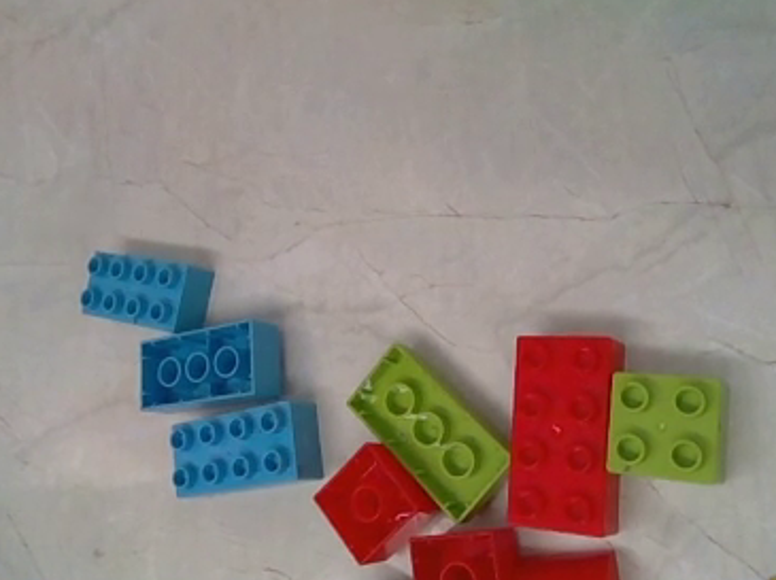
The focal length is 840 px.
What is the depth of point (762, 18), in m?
0.276
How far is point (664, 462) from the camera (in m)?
0.252
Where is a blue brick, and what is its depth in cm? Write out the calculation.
Position in the image: (266, 445)
Endpoints: (239, 412), (250, 487)
Apparent size = √((250 - 239)² + (487 - 412)²) = 76 px
Physical size ≈ 3.1 cm
Distance = focal length × physical size / apparent size = 840 × 3.1 / 76 = 34.3 cm
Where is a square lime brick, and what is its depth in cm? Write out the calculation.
Position in the image: (666, 421)
Endpoints: (612, 423), (722, 432)
Apparent size = √((722 - 612)² + (432 - 423)²) = 110 px
Physical size ≈ 3.1 cm
Distance = focal length × physical size / apparent size = 840 × 3.1 / 110 = 23.7 cm
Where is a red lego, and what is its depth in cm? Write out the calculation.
Position in the image: (564, 487)
Endpoints: (562, 530), (570, 337)
Apparent size = √((570 - 562)² + (530 - 337)²) = 193 px
Physical size ≈ 6.2 cm
Distance = focal length × physical size / apparent size = 840 × 6.2 / 193 = 27.0 cm
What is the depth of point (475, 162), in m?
0.325
